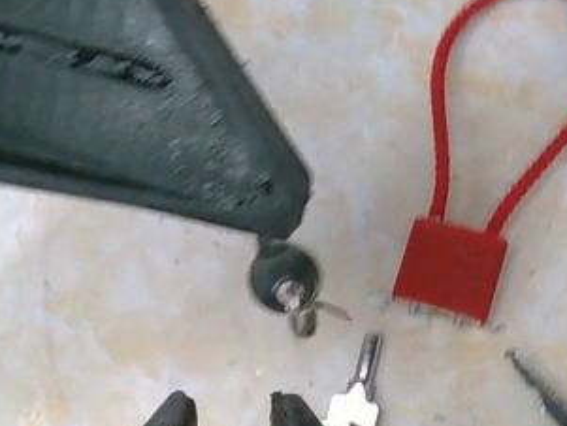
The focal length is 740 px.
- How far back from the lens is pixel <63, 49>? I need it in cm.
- 13.4 cm.
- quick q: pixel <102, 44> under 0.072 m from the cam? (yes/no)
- No.
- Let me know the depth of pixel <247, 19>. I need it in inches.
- 12.9 in.
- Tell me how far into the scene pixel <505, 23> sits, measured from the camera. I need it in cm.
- 29.7 cm.
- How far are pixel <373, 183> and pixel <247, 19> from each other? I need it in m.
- 0.095 m.
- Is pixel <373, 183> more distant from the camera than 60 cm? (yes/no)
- No.
